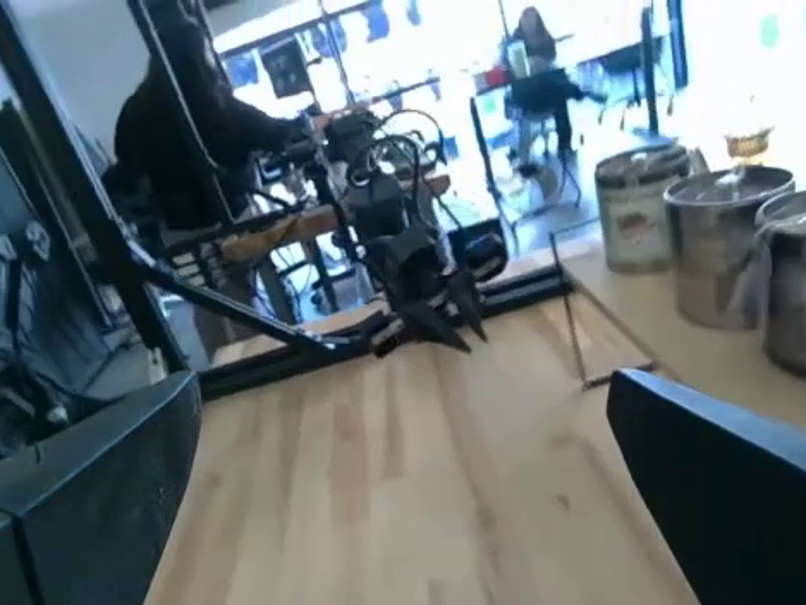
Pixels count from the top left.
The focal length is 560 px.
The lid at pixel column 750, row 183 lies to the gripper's right.
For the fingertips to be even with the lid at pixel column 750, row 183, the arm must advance 27 cm.
